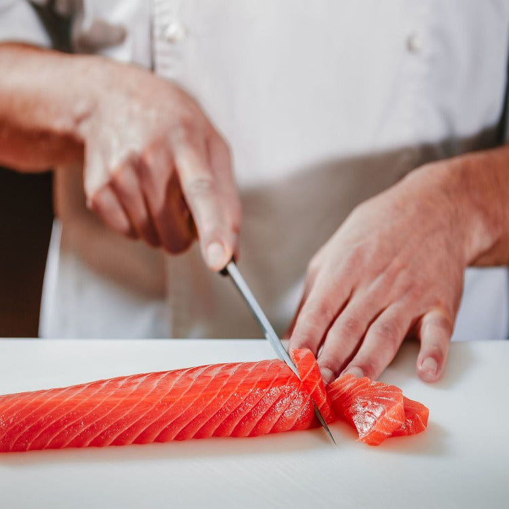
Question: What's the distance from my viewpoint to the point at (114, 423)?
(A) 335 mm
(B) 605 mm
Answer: (B) 605 mm

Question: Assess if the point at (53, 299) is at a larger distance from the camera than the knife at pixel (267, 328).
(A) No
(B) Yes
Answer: (B) Yes

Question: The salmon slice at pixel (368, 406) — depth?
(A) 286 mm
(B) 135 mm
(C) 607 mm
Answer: (C) 607 mm

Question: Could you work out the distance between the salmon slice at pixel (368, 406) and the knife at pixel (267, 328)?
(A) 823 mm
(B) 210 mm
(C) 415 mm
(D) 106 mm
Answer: (D) 106 mm

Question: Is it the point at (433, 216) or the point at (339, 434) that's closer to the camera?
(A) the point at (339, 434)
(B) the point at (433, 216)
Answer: (A) the point at (339, 434)

